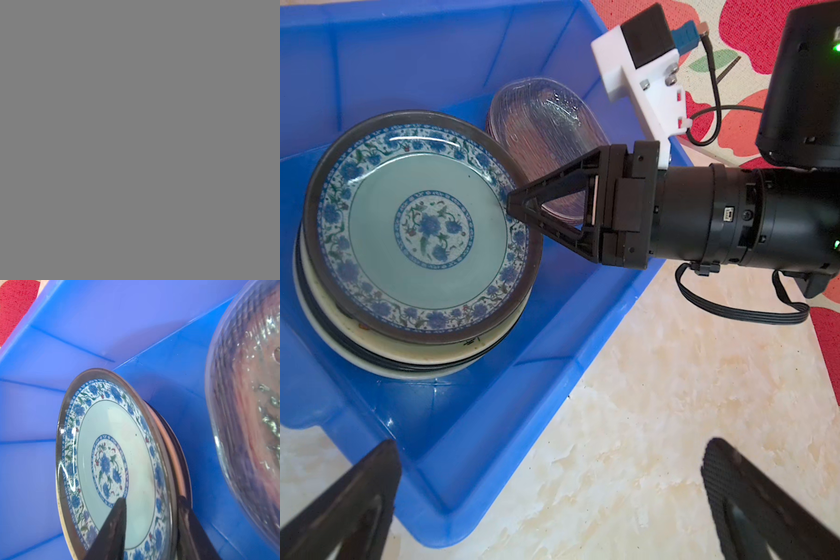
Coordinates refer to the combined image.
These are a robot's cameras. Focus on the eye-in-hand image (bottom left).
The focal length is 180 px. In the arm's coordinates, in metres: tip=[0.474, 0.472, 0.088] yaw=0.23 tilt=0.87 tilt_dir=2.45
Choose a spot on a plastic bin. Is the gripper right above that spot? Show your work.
Plastic bin: pixel (84, 306)
Spot straight below the gripper: (162, 499)
Error right in the image ≈ -0.037 m
Error up in the image ≈ 0.117 m
Image right, in the arm's axes = (cos(yaw), sin(yaw)) = (cos(0.23), sin(0.23)) = (0.974, 0.228)
Image up, in the arm's axes = (-sin(yaw), cos(yaw)) = (-0.228, 0.974)
Move = error right * image right + error up * image up = -0.037 * (0.974, 0.228) + 0.117 * (-0.228, 0.974) = (-0.063, 0.106) m
Goal = tip + move = (0.474, 0.472) + (-0.063, 0.106) = (0.411, 0.578) m
Distance to move = sqrt((-0.063)^2 + 0.106^2) = 0.123 m
Lined up (within 0.02 m)? 0.123 >= 0.02, so no
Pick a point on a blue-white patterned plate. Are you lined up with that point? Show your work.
Blue-white patterned plate: pixel (113, 462)
Spot straight below the gripper: (162, 499)
Error right in the image ≈ -0.055 m
Error up in the image ≈ 0.016 m
Image right, in the arm's axes = (cos(yaw), sin(yaw)) = (cos(0.23), sin(0.23)) = (0.974, 0.228)
Image up, in the arm's axes = (-sin(yaw), cos(yaw)) = (-0.228, 0.974)
Move = error right * image right + error up * image up = -0.055 * (0.974, 0.228) + 0.016 * (-0.228, 0.974) = (-0.057, 0.003) m
Goal = tip + move = (0.474, 0.472) + (-0.057, 0.003) = (0.417, 0.475) m
Distance to move = sqrt((-0.057)^2 + 0.003^2) = 0.057 m
Lined up (within 0.02 m)? 0.057 >= 0.02, so no
